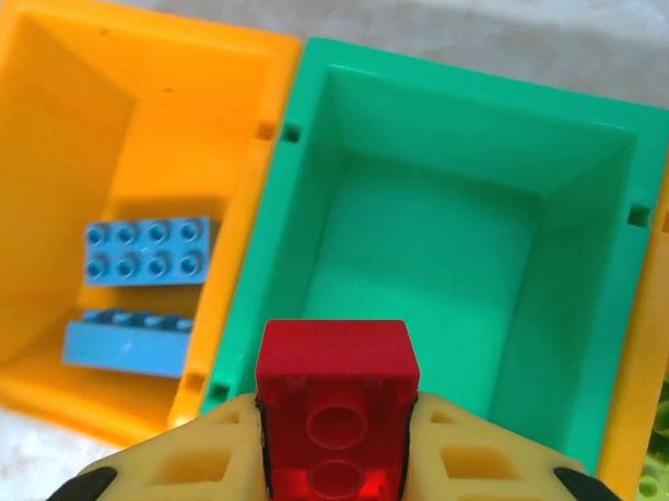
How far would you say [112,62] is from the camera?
189 mm

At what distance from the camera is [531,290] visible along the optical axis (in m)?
0.19

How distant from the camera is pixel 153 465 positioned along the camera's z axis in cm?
6.4

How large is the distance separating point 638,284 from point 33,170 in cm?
23.3

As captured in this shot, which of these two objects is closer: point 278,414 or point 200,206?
point 278,414

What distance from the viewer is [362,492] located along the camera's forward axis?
9.2cm

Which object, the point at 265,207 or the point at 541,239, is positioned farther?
the point at 541,239

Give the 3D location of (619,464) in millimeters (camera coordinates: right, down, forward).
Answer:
(82, 62, 122)

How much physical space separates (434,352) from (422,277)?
0.04 metres

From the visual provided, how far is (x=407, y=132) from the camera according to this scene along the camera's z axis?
179 millimetres

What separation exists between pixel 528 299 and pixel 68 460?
0.25 meters

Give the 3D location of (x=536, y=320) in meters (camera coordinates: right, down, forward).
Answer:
(0.082, 0.029, 0.174)

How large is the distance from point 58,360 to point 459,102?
0.694 ft

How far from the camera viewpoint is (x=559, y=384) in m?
0.14

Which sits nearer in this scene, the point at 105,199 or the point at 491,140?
the point at 491,140

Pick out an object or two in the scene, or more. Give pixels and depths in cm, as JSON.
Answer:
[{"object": "red brick", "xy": [336, 364], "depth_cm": 8.6}]

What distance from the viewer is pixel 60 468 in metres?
0.23

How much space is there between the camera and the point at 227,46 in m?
0.15
